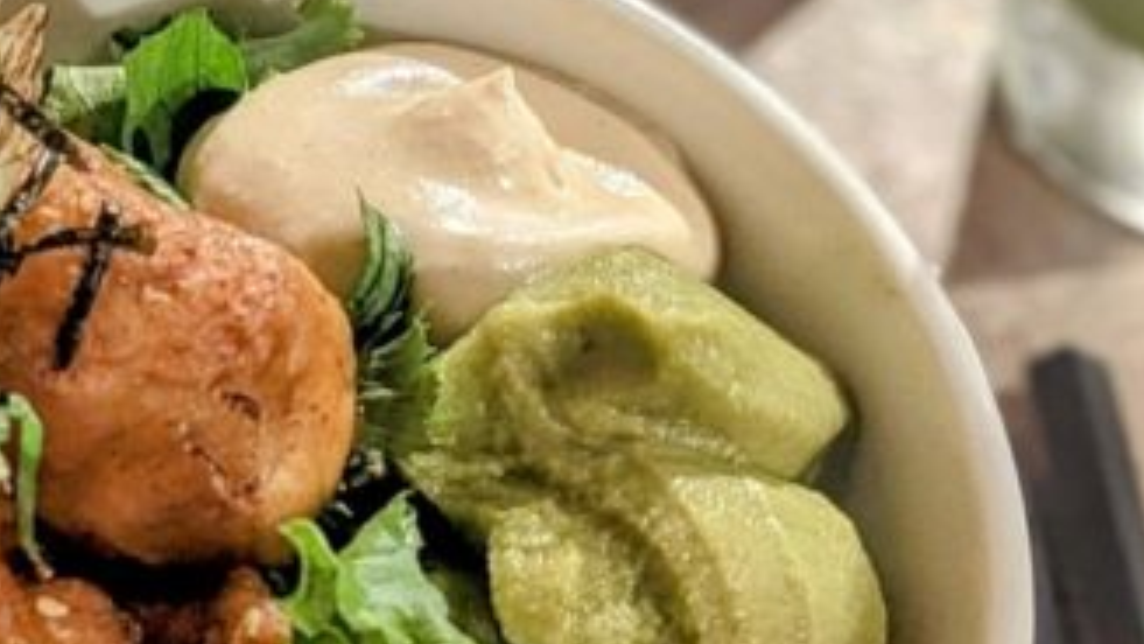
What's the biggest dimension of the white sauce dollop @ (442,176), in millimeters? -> 46 mm.
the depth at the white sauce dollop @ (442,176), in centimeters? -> 43.0 cm.
